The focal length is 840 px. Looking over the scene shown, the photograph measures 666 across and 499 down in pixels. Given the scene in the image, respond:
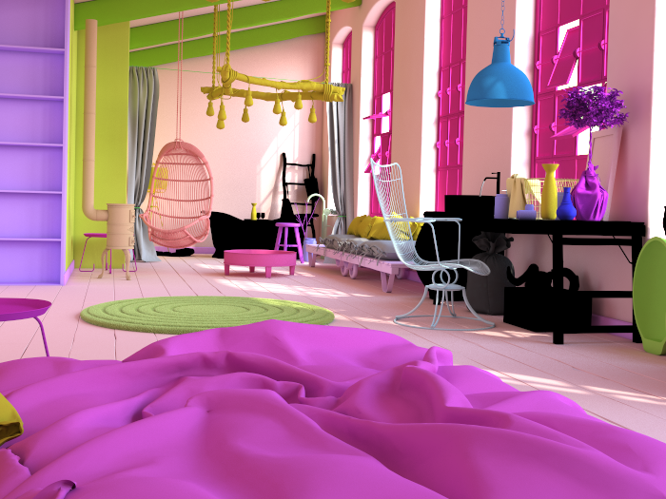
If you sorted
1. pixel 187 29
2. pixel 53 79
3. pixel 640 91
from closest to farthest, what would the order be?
1. pixel 640 91
2. pixel 53 79
3. pixel 187 29

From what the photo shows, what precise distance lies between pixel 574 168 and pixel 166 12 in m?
5.22

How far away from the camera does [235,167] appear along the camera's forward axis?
46.6ft

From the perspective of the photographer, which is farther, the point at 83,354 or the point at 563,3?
the point at 563,3

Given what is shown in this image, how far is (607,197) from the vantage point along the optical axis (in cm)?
580

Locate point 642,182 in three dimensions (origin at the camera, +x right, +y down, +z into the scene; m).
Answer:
(2.12, -0.46, 5.78)

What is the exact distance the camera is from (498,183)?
726cm

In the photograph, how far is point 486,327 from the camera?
20.6ft

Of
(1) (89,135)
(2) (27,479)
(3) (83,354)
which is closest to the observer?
(2) (27,479)

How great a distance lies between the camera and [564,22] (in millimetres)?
7189

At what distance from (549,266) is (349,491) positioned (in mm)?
5868

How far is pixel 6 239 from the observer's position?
27.0ft

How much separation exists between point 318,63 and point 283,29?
0.84 metres

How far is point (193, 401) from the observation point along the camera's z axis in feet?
6.31

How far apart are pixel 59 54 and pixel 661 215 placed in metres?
5.95

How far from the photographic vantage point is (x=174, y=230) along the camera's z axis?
992 centimetres

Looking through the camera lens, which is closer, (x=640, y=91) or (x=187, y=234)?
(x=640, y=91)

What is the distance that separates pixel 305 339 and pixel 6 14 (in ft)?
22.9

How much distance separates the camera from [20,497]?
145cm

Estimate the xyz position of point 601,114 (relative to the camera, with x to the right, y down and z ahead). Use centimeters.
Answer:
(184, -93, 578)

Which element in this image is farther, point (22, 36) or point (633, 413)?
point (22, 36)

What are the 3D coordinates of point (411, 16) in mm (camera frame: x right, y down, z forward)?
(962, -2856, 10270)

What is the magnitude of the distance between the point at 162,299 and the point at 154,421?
5319mm
